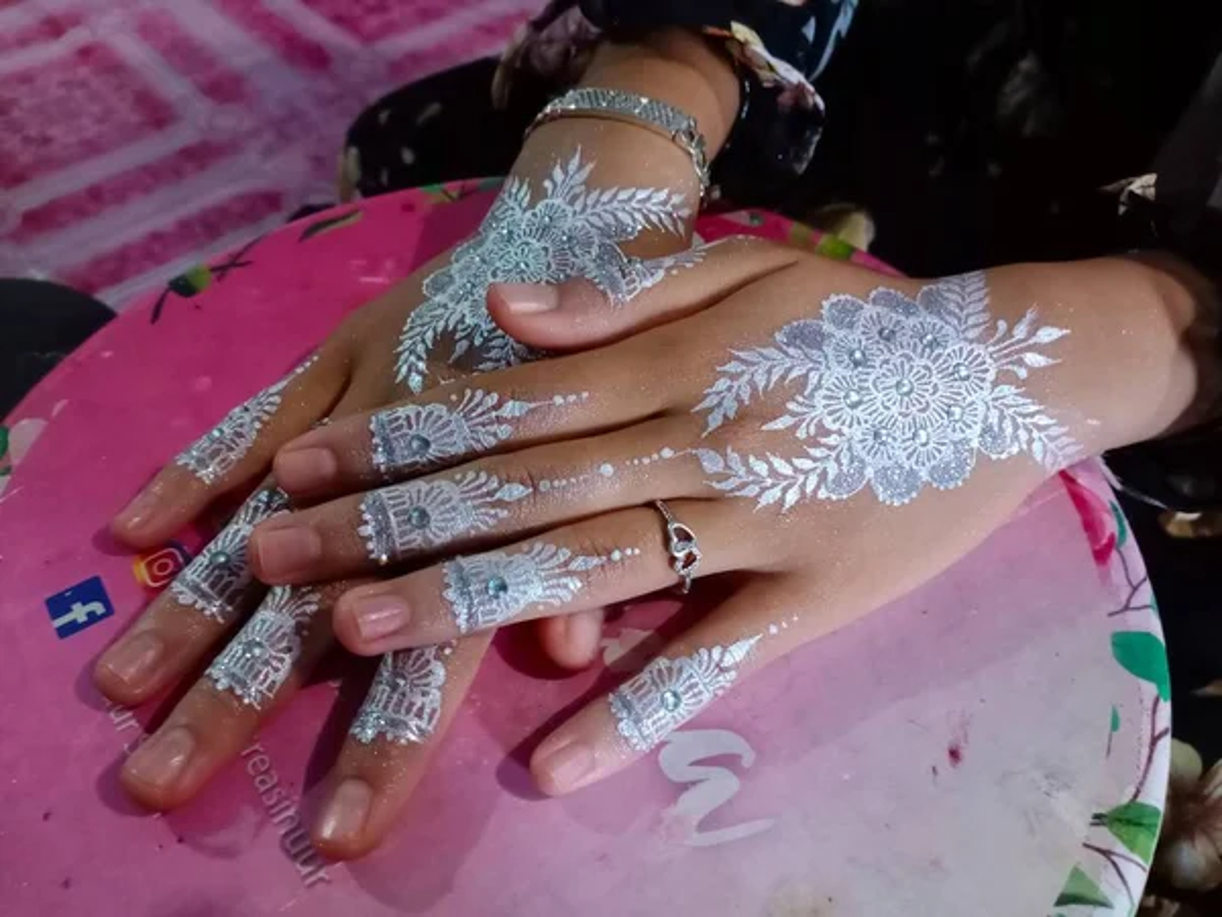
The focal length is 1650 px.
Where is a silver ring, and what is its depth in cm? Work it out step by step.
Pixel: (681, 547)
Endpoints: (662, 502), (691, 589)
Size in pixels = sqrt((691 - 662)**2 + (589 - 502)**2) = 92 px
Real size ~ 2.1 cm
Distance from the camera = focal length * real size / size in pixels = 1650 * 2.1 / 92 = 37.7 cm
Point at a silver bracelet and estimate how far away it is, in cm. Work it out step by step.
Pixel: (632, 115)
Endpoints: (548, 102), (703, 143)
Size in pixels = sqrt((703 - 548)**2 + (143 - 102)**2) = 160 px
Real size ~ 4.4 cm
Distance from the camera = focal length * real size / size in pixels = 1650 * 4.4 / 160 = 45.4 cm
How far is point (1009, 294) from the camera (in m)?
0.42
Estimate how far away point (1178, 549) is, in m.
0.44
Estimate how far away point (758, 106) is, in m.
0.49
